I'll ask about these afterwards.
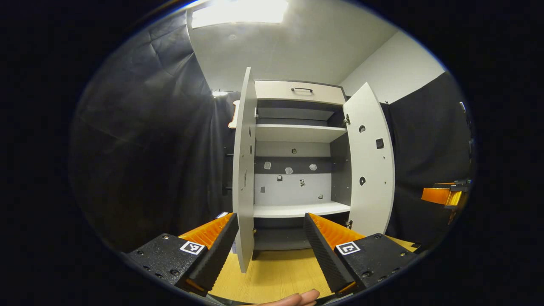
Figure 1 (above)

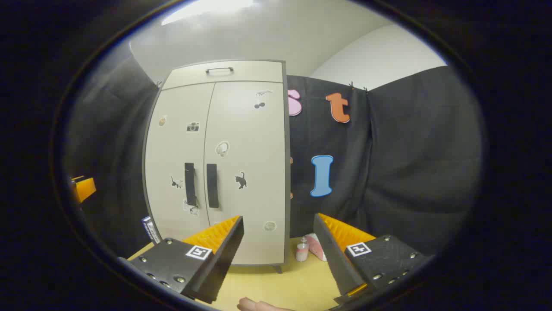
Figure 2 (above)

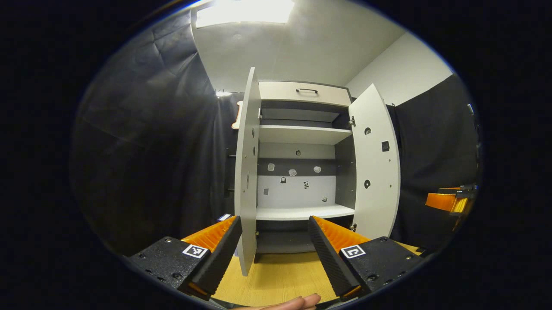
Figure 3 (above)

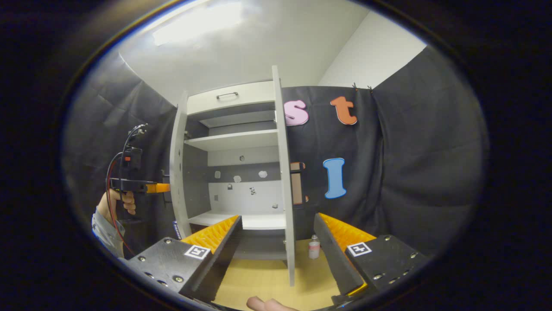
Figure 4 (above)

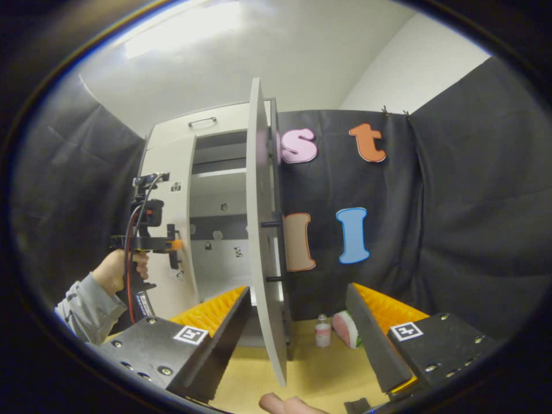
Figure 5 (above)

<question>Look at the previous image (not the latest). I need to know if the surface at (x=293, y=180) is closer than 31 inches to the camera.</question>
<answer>yes</answer>
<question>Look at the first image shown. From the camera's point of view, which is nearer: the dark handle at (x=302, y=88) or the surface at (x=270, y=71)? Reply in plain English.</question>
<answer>The dark handle at (x=302, y=88), I think.</answer>
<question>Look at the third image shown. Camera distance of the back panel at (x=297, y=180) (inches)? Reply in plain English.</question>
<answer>It's roughly 33.1 inches from the lens.</answer>
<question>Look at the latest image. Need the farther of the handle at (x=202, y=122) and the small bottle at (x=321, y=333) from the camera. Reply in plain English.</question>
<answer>I'd go with the handle.</answer>
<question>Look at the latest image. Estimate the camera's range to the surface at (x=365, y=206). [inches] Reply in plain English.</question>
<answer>Estimated at 21.4 inches.</answer>
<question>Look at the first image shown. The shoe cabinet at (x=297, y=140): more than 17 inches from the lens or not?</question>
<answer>yes</answer>
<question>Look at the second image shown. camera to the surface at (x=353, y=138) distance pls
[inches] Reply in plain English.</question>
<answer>Estimated at 28.6 inches.</answer>
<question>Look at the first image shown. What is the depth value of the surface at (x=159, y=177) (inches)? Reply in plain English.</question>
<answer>About 19.6 inches from the camera.</answer>
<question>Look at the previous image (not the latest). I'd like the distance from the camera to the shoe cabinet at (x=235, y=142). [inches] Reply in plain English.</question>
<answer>Looks like 20.1 inches.</answer>
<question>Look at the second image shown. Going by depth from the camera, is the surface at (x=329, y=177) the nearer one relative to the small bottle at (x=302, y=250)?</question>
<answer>no</answer>
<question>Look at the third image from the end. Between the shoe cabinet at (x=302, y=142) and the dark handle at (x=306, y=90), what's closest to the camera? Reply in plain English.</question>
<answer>The closer one is the dark handle.</answer>
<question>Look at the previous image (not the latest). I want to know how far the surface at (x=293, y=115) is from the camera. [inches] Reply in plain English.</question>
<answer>About 24.4 inches.</answer>
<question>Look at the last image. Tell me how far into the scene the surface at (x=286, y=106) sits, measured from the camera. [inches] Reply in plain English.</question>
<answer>Somewhere near 67.8 inches.</answer>
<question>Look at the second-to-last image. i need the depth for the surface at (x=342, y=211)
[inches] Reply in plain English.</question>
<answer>Roughly 20.7 inches from the viewpoint.</answer>
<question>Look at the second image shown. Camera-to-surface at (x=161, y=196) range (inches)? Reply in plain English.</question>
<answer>Close to 14.6 inches.</answer>
